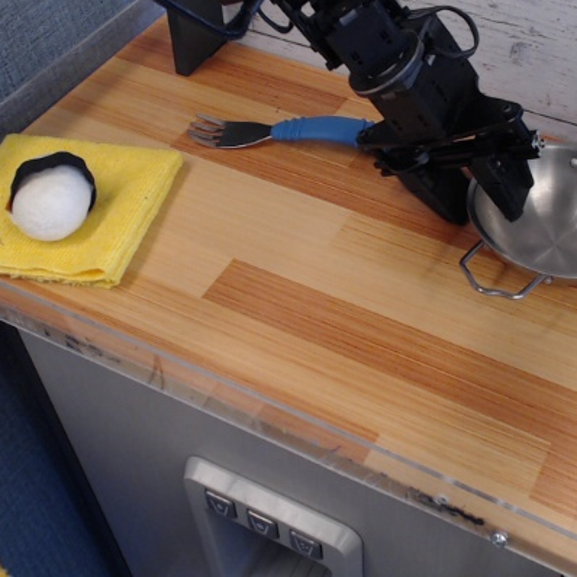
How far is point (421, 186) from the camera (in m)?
0.465
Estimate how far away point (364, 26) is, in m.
0.392
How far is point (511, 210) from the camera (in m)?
0.455
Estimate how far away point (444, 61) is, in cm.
42.9
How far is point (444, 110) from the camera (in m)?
0.428
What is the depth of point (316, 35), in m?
0.409
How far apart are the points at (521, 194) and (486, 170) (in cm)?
4.0
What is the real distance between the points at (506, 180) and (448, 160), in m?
0.034
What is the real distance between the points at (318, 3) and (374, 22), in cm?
3.6
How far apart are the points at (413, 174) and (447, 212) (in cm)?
3.5
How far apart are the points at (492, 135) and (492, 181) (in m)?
0.024
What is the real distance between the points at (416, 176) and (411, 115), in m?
0.048
